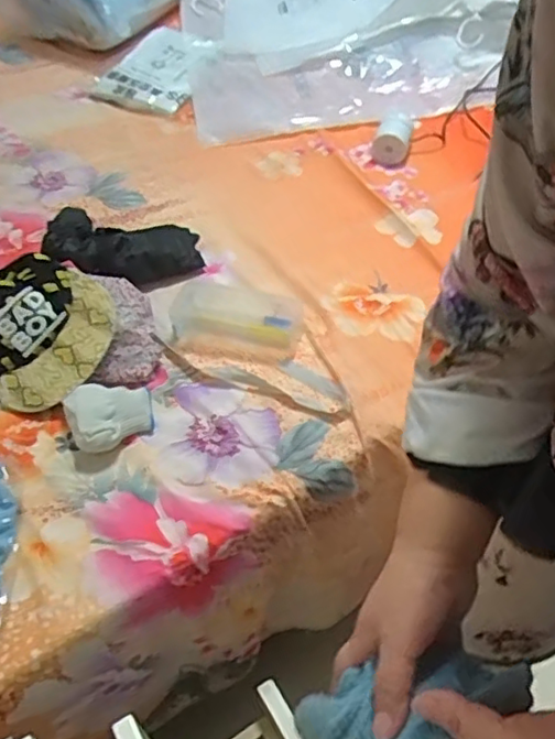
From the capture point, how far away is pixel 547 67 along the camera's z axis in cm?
24.9

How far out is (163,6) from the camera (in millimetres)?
1585

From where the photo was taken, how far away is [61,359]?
0.847 metres

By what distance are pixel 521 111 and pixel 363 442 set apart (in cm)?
55.3

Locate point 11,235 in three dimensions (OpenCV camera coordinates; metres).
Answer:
(-0.421, -0.213, 1.084)

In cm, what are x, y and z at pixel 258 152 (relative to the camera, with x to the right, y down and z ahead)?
(-3.5, -39.9, 123.8)

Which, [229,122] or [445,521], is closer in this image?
[445,521]

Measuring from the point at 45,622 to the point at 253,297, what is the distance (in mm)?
461

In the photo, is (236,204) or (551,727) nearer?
(551,727)

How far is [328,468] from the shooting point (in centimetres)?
79.6

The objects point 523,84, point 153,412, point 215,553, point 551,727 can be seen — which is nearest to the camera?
point 523,84

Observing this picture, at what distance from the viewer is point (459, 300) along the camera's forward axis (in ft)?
1.349

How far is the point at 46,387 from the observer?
84.3 centimetres

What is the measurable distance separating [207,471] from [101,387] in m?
0.176

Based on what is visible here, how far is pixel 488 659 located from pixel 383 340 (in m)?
0.403

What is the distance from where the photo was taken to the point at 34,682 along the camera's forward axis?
0.676 metres

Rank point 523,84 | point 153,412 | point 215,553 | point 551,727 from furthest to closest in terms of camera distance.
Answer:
point 153,412
point 215,553
point 551,727
point 523,84

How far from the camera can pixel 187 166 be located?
1.181 m

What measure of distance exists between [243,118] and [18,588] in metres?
0.947

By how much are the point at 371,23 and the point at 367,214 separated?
0.557m

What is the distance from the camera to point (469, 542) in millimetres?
417

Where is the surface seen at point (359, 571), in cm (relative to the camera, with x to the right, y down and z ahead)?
(11.6, 28.4, 96.8)

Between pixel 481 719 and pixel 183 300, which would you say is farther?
pixel 183 300
